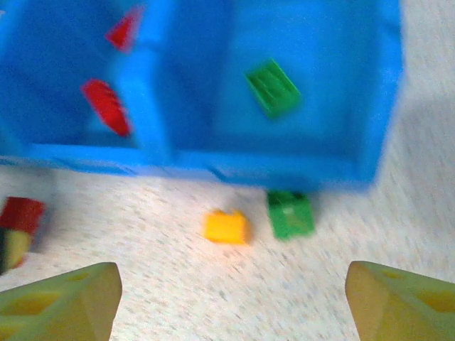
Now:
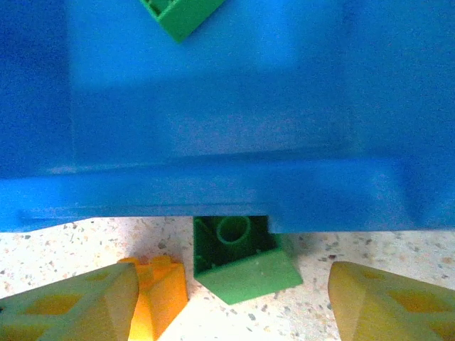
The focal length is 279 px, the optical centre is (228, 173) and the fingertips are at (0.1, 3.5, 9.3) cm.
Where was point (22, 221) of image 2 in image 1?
[211, 172]
